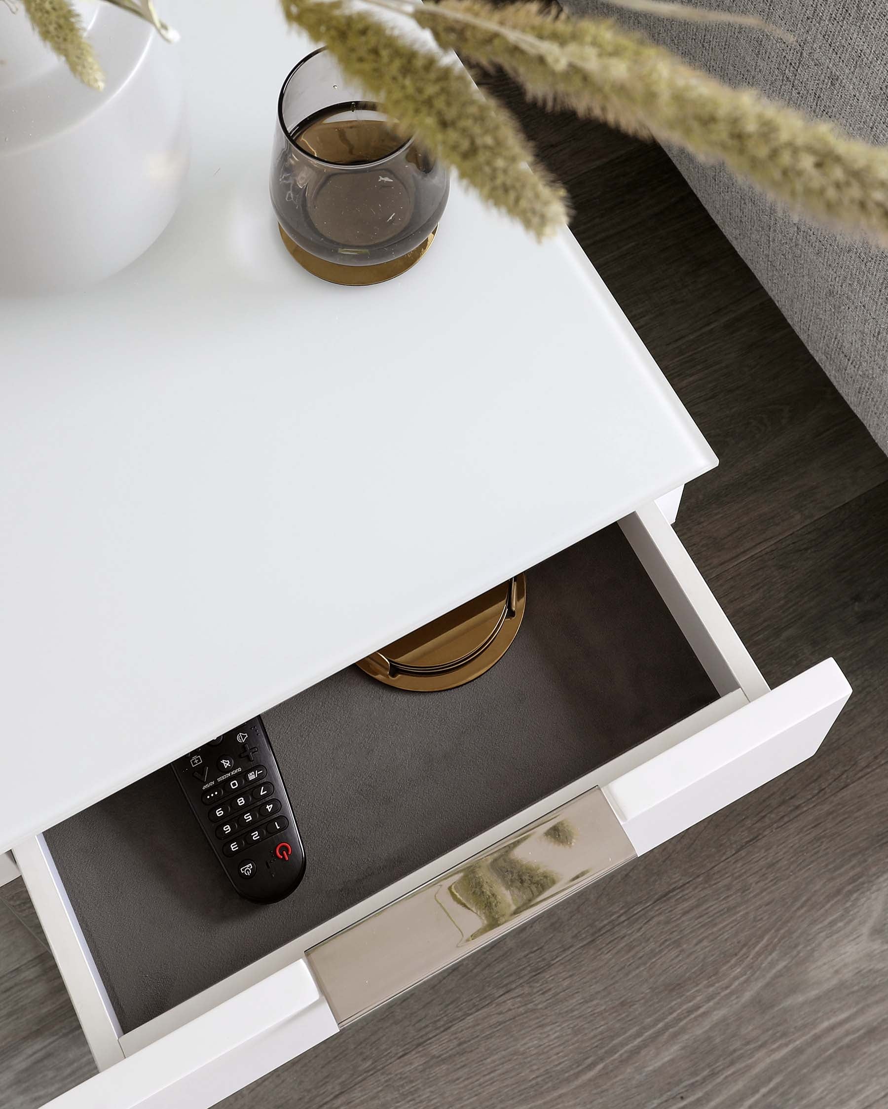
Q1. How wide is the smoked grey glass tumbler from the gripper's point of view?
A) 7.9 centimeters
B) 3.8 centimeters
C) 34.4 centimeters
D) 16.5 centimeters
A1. A) 7.9 centimeters

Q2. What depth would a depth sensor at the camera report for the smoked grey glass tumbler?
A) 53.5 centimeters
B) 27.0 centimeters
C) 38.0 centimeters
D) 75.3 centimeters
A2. D) 75.3 centimeters

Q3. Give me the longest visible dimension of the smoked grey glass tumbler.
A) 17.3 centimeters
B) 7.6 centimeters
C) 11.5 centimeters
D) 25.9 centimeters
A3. C) 11.5 centimeters

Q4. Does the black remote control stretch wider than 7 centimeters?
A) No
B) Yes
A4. A) No

